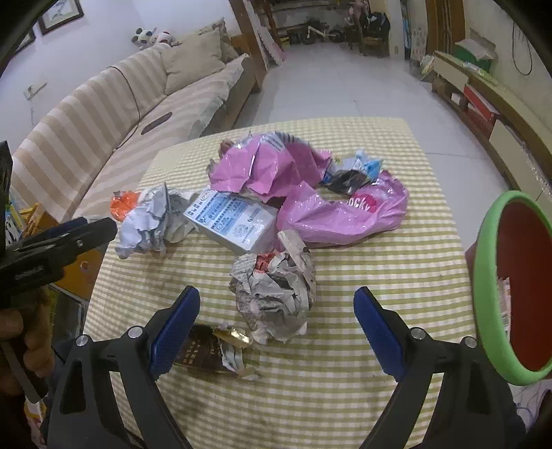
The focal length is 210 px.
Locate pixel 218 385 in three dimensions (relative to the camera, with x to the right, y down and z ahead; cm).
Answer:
(-5.4, 14.4, 15.8)

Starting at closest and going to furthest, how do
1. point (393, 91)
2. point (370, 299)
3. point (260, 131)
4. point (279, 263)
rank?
point (370, 299)
point (279, 263)
point (260, 131)
point (393, 91)

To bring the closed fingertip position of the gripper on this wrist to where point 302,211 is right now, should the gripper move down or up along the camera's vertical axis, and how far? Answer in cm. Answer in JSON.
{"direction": "up", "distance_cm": 5.4}

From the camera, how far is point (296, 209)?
0.596 feet

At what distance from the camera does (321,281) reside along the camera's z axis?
0.633ft

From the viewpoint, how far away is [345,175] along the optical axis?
8.25 inches

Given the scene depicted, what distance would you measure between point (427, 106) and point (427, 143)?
530mm

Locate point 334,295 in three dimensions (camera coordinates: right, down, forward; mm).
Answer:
(54, 57, 183)

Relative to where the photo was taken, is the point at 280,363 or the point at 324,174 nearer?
the point at 280,363

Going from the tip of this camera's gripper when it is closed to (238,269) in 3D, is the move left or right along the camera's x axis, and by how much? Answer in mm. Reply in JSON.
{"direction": "left", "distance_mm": 29}

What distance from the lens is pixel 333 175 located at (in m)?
0.225

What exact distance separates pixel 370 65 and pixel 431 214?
241.4 cm

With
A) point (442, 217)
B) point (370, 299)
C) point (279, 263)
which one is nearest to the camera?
point (370, 299)

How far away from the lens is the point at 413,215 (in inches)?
7.94

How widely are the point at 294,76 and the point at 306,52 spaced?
1.361m

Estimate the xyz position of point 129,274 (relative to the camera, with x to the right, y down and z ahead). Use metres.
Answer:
(-0.214, 0.061, 0.254)

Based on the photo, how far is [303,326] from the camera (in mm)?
146

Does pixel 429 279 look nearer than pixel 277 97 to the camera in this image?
Yes

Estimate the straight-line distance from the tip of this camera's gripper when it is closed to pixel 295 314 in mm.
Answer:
27

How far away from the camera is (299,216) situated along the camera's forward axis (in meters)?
0.179

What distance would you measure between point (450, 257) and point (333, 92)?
156.5 centimetres

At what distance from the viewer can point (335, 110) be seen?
1.133 meters

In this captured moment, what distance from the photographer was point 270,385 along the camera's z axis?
0.497ft

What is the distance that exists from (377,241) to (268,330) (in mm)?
136

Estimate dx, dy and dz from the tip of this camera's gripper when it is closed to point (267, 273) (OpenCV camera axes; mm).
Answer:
(-7, -8, 21)

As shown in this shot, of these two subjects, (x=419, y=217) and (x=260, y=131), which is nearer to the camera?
(x=419, y=217)

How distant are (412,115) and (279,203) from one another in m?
1.351
